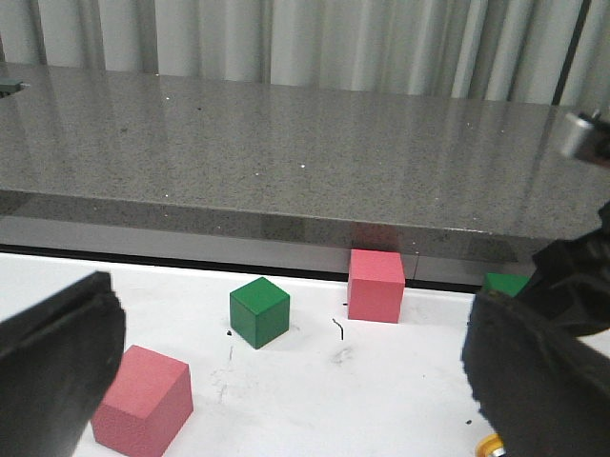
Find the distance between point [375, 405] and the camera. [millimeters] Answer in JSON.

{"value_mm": 449}

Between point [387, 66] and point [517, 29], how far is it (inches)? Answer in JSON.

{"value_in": 12}

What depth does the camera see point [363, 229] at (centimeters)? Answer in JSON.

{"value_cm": 57}

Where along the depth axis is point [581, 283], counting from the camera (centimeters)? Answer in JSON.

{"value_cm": 25}

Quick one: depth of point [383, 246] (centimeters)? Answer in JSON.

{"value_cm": 58}

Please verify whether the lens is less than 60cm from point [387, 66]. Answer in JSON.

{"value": false}

